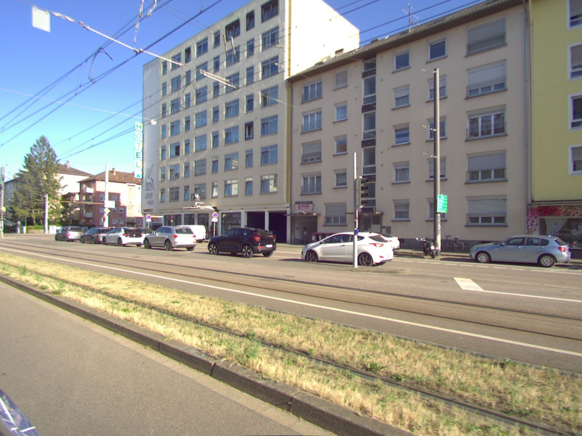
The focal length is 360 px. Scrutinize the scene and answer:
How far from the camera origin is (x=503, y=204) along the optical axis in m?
22.6

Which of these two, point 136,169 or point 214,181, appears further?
point 136,169

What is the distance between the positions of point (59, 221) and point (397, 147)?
75.8 m

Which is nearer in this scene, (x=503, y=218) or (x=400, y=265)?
(x=400, y=265)

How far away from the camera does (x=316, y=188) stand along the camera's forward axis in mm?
32426

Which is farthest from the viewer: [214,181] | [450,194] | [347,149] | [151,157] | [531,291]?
[151,157]

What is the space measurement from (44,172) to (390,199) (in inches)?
2941

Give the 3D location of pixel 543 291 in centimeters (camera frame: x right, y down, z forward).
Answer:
(672, 189, 976)

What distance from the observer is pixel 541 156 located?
21.3 m

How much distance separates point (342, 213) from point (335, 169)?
374 cm

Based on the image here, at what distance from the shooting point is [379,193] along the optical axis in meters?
28.0

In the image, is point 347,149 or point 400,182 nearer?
point 400,182

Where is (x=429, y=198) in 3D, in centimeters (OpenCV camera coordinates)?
(967, -133, 2547)

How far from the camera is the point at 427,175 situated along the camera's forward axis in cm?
2567

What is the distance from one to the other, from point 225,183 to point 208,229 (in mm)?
6062

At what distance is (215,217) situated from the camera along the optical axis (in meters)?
37.9

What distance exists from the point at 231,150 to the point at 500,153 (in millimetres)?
25603

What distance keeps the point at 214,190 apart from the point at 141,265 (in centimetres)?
2690

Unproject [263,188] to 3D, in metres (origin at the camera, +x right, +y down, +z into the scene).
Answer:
(-2.75, -2.88, 35.75)

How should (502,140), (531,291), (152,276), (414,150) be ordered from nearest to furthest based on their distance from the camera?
(531,291) < (152,276) < (502,140) < (414,150)

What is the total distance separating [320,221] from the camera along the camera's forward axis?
31.6 meters

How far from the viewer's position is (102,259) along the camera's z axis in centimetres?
1808

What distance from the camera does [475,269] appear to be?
52.3ft
